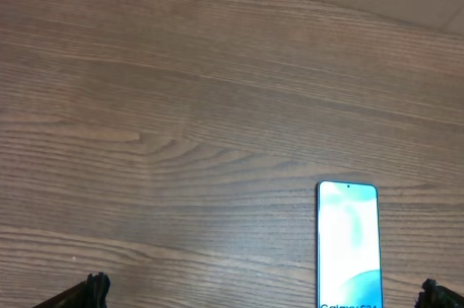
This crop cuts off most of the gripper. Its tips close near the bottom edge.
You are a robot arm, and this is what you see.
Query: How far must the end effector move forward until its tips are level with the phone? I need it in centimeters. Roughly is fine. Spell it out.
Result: Twenty-one centimetres.
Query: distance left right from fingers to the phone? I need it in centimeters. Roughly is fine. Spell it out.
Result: Nine centimetres right.
